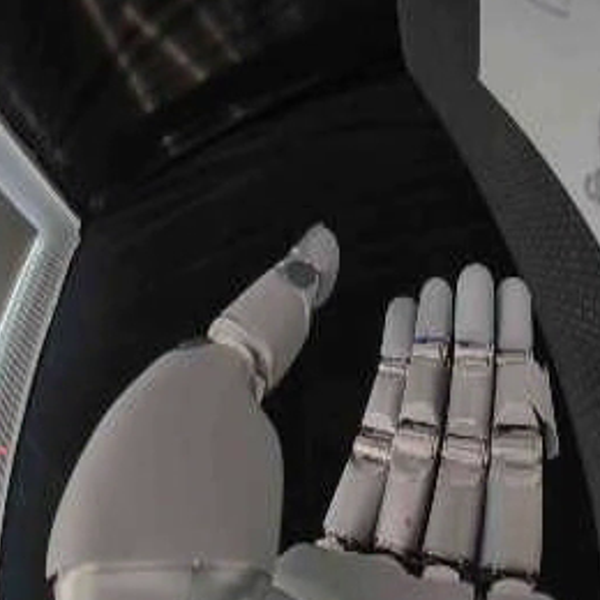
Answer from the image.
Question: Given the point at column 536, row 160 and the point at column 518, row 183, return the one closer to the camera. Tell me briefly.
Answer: Going with the point at column 536, row 160.

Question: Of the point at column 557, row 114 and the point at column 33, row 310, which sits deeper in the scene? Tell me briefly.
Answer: The point at column 33, row 310 is farther.

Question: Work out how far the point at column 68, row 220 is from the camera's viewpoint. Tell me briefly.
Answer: Somewhere near 149.0 cm.

